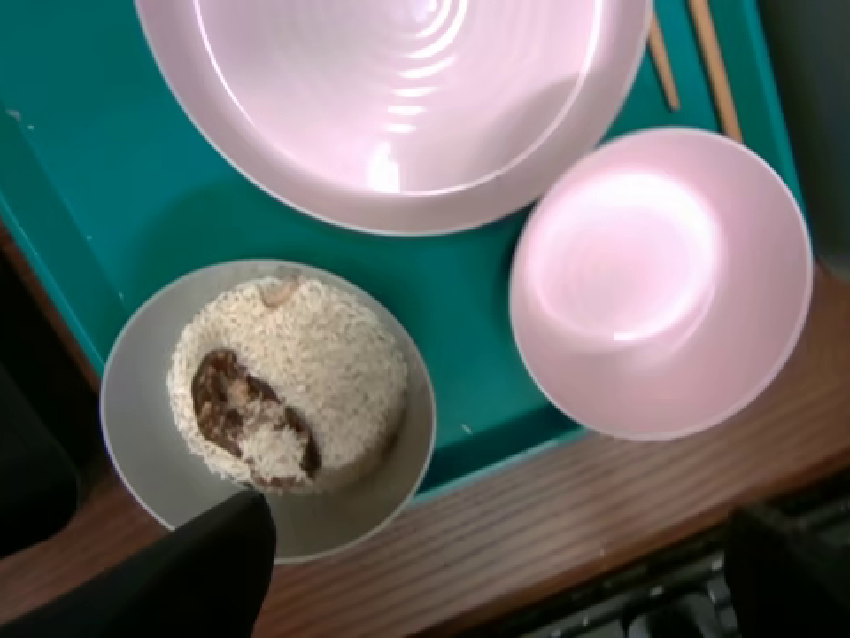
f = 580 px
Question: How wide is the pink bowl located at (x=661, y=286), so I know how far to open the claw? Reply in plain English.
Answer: The pink bowl located at (x=661, y=286) is roughly 4.7 inches across.

